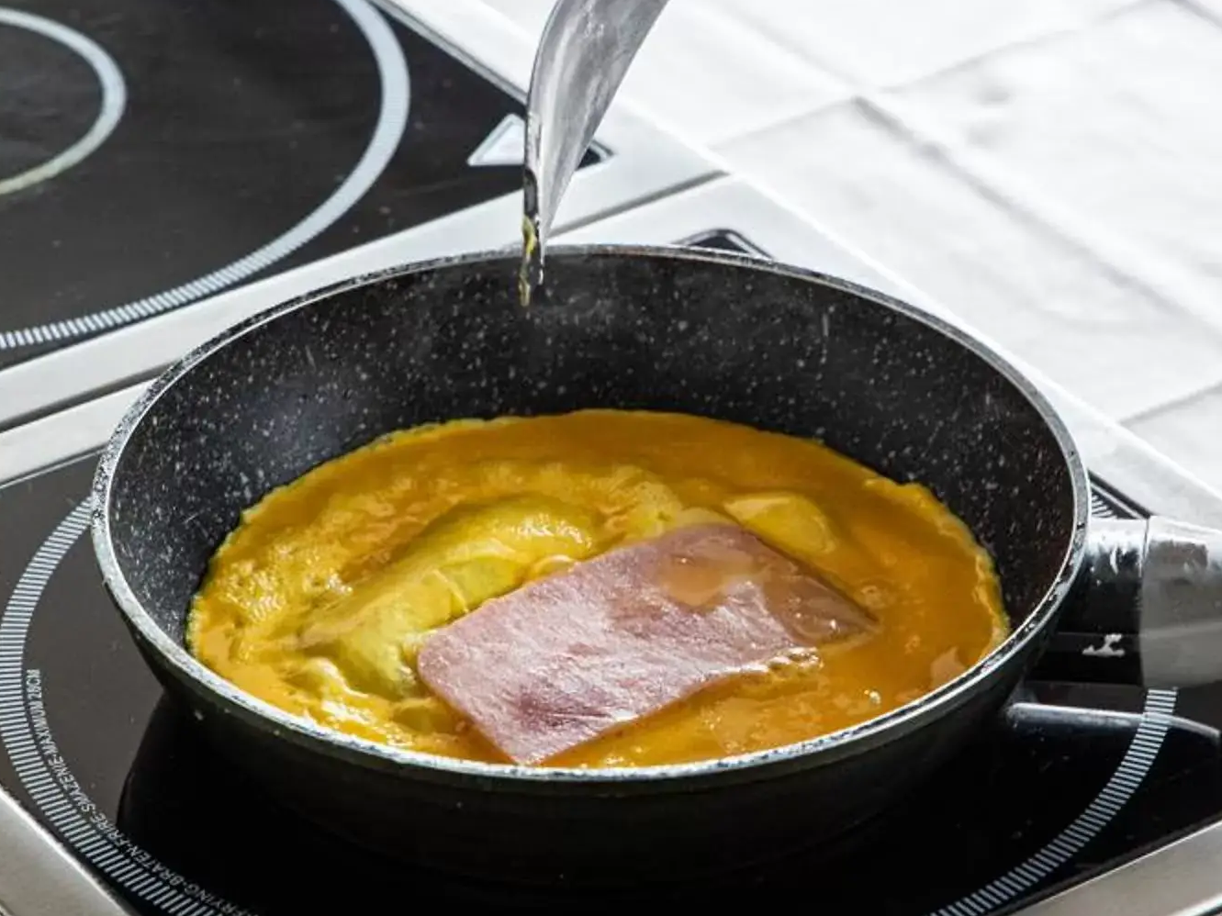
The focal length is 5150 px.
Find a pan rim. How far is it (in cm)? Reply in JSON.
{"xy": [585, 771], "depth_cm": 118.7}
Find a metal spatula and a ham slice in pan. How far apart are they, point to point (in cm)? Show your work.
Metal spatula: at (631, 0), depth ≈ 140.2 cm
Ham slice in pan: at (628, 636), depth ≈ 129.3 cm
Offset across the image ≈ 16.5 cm
Depth offset = 140.2 - 129.3 = 10.9 cm
Distance = sqrt(offset across the image^2 + depth offset^2) = sqrt(16.5^2 + 10.9^2) = 19.8 cm
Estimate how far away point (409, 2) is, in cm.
169.0
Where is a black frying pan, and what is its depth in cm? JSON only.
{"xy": [689, 369], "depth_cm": 140.6}
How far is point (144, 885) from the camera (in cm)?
123.8
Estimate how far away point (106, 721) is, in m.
1.298
